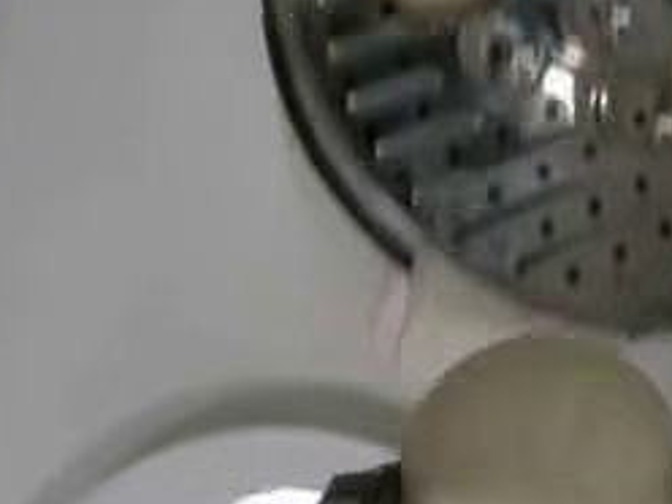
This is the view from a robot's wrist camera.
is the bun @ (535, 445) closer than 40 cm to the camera yes
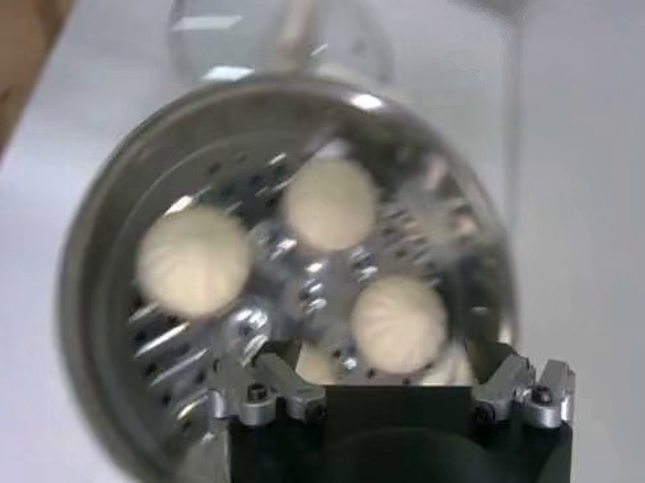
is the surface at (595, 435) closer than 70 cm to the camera yes
